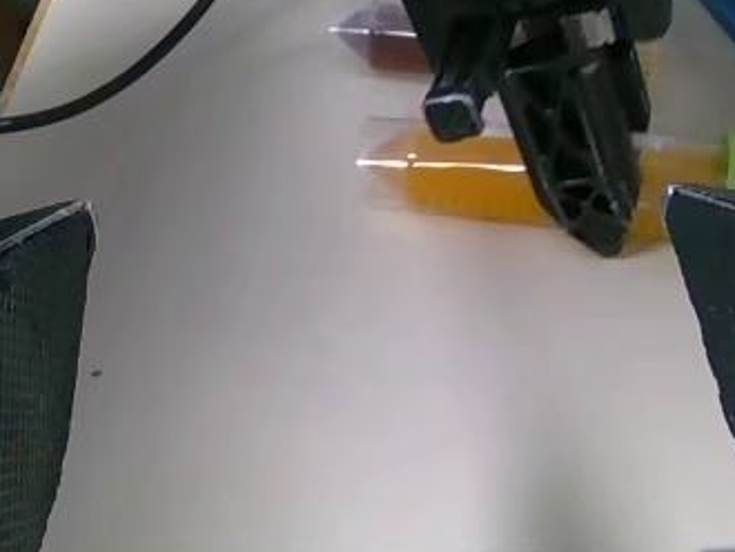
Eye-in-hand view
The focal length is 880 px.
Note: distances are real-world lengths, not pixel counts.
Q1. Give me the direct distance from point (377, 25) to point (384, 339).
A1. 0.127 metres.

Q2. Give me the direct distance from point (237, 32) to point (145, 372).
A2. 0.162 metres.

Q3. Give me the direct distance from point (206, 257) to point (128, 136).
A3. 0.065 metres.

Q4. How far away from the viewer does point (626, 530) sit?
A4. 0.198 metres.

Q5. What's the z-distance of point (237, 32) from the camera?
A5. 0.336 metres.

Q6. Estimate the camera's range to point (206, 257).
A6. 0.256 metres.

